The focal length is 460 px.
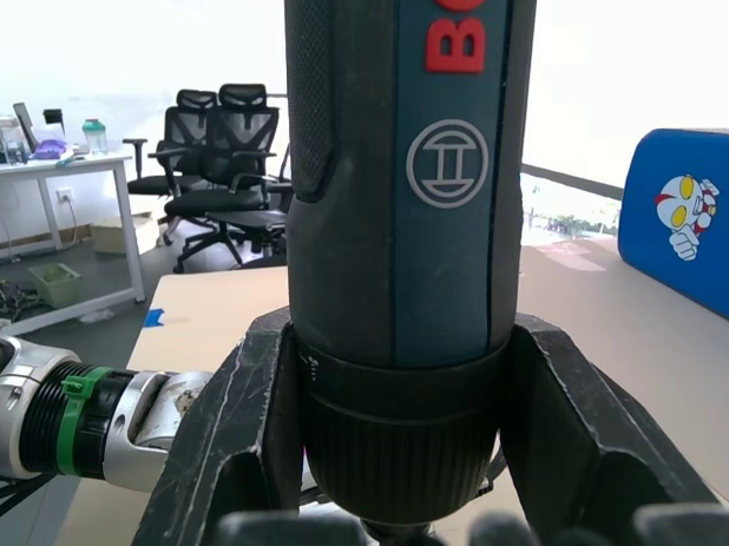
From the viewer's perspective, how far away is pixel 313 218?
6.6 centimetres

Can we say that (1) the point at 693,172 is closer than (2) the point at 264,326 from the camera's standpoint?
No

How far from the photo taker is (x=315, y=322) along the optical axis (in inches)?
2.79

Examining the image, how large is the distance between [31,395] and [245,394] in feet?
0.742

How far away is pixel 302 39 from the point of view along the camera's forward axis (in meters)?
0.061

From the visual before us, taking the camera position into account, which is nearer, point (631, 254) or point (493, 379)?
point (493, 379)

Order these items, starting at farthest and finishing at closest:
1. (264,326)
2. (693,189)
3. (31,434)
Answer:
1. (693,189)
2. (31,434)
3. (264,326)

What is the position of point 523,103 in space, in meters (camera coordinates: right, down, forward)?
(0.022, -0.023, 0.063)

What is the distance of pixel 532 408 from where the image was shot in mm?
72

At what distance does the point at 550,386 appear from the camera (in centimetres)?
6.7

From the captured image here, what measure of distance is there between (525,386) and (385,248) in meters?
0.033

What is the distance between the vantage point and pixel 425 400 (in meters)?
0.070

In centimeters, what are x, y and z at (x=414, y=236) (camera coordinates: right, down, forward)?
(0.7, -0.5, 6.2)

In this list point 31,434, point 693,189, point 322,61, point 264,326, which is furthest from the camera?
point 693,189

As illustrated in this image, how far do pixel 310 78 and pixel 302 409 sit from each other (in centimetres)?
5.4

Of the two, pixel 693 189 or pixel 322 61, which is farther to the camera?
pixel 693 189

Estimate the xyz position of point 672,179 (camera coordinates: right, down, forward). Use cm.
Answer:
(37.9, -11.4, 56.7)

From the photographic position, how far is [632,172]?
63.3 centimetres

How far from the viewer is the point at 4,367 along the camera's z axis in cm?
23.6

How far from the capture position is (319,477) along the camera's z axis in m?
0.087

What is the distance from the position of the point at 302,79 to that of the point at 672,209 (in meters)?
0.636

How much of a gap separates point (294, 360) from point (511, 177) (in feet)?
0.149

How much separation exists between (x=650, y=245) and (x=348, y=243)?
0.656 meters
